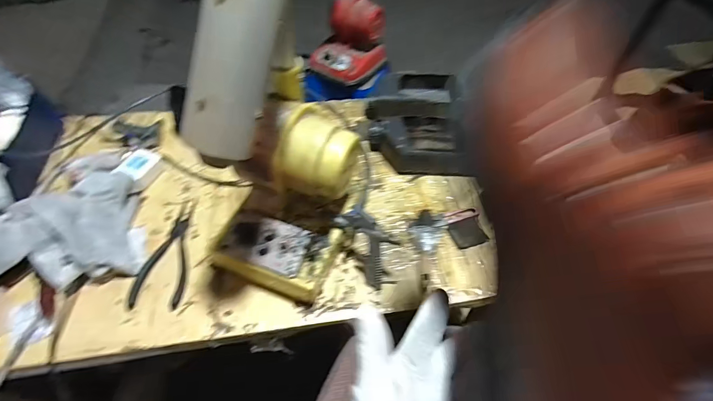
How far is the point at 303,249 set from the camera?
0.484 metres

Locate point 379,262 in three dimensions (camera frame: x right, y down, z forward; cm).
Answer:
(3.3, 9.0, 51.3)

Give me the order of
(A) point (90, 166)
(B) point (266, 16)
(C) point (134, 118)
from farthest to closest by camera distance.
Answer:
(C) point (134, 118) → (A) point (90, 166) → (B) point (266, 16)

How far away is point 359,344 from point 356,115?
0.608 meters

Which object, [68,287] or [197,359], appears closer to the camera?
[68,287]

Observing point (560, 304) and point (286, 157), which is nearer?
point (560, 304)

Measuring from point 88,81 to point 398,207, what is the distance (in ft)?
5.957

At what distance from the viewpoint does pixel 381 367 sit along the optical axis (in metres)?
0.244

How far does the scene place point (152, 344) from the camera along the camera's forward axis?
0.471 meters

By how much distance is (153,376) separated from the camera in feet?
2.730

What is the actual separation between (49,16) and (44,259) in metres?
1.830

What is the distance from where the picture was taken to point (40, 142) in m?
0.626

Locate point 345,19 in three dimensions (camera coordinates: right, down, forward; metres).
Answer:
(-0.032, -0.535, 1.036)

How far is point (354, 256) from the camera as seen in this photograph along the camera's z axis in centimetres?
56.3

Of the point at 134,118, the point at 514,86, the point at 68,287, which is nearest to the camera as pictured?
the point at 514,86

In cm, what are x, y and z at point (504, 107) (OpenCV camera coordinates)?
(9.4, -5.9, 22.2)

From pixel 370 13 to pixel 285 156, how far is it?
2.474 feet

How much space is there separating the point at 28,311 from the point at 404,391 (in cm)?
52.3

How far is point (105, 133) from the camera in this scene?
701 millimetres

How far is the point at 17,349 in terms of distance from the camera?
454 mm

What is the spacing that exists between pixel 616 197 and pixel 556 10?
0.134 metres

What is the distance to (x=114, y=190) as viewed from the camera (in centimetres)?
55.3

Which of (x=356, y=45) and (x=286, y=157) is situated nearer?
(x=286, y=157)
